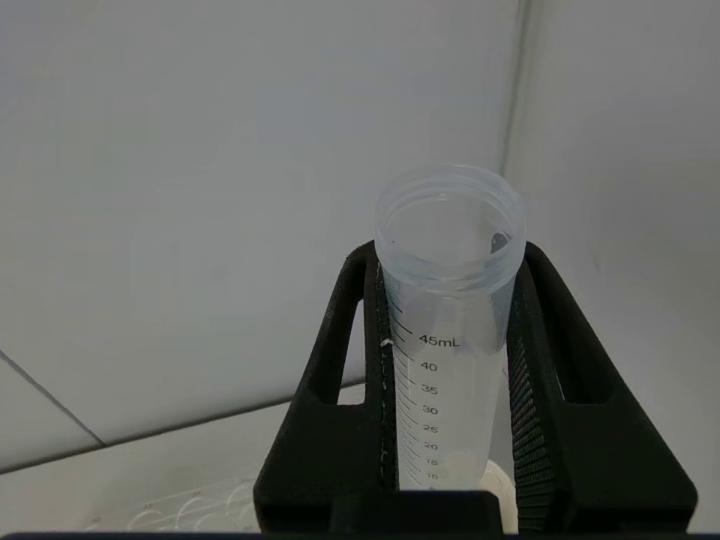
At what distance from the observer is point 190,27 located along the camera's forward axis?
0.266 meters

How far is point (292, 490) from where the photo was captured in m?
0.092

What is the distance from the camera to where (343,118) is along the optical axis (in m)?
0.323

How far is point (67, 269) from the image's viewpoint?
1.165 ft

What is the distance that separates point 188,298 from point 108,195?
0.106 meters

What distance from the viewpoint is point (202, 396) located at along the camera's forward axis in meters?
0.494

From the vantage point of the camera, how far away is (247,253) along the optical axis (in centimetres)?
38.3

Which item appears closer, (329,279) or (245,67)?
(245,67)

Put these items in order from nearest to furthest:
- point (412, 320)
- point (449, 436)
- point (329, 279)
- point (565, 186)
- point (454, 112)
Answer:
1. point (412, 320)
2. point (449, 436)
3. point (565, 186)
4. point (454, 112)
5. point (329, 279)

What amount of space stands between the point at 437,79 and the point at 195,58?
0.147 m

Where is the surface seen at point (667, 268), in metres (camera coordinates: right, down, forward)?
(0.158, -0.001, 0.236)

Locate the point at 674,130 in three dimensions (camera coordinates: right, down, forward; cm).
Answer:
(14.8, -6.6, 21.6)

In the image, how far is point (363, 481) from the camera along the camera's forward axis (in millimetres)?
93

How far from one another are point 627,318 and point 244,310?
29.5 centimetres

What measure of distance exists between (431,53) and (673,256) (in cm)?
18.7

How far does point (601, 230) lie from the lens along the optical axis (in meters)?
0.284

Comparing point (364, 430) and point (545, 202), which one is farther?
point (545, 202)

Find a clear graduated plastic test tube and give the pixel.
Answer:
[447, 300]
